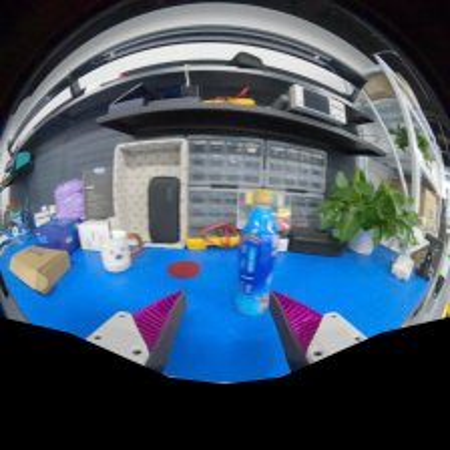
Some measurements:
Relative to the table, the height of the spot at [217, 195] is 161 mm.
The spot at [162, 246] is 0 mm above the table.
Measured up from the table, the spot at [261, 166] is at 279 mm.
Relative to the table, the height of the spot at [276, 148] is 353 mm.
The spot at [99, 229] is 77 mm above the table.
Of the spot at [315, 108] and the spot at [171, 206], the spot at [171, 206] is lower.
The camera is 248 mm above the table.
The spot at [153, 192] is 183 mm above the table.
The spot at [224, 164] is 276 mm above the table.
